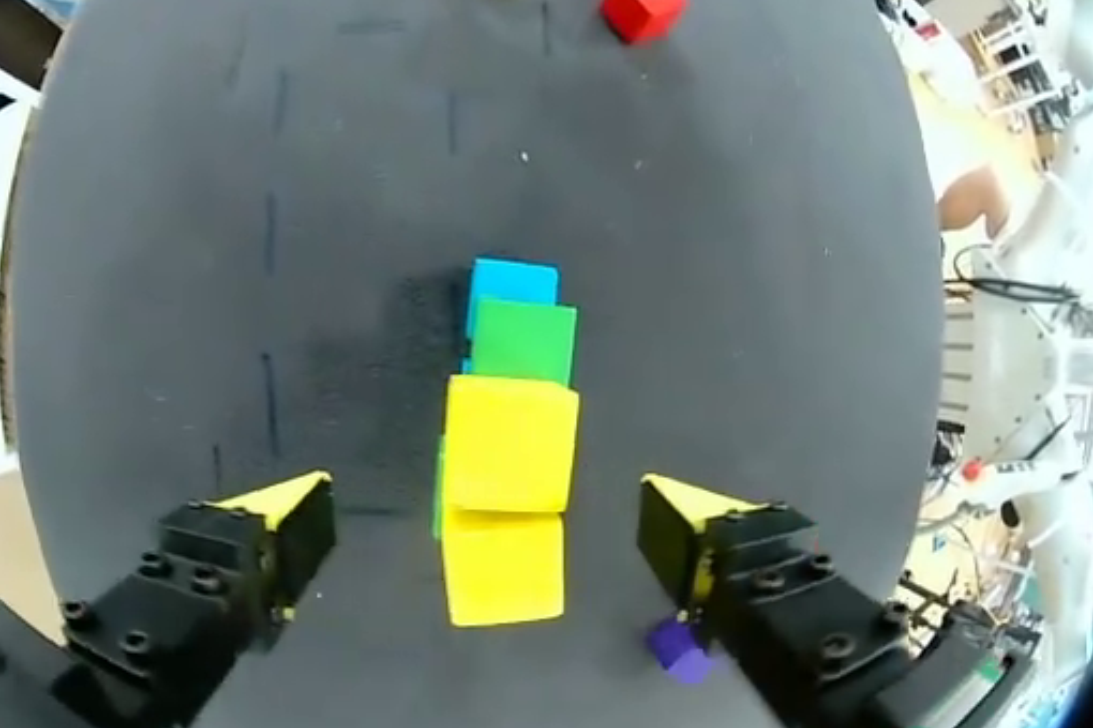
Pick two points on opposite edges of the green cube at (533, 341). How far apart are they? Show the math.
Actual size ≈ 3.0 cm
Opposite edges: (475, 335), (573, 346)
Size in the image = sqrt((573 - 475)^2 + (346 - 335)^2) = 99 px
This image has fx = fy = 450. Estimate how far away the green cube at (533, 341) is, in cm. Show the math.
Depth = focal length * actual size / size in the image = 450 * 3.0 / 99 = 13.6 cm
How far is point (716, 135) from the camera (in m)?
0.201
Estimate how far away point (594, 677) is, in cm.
19.1
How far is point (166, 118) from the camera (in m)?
0.181
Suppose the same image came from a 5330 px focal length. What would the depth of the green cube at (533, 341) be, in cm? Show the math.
Depth = focal length * actual size / size in the image = 5330 * 3.0 / 99 = 161.5 cm
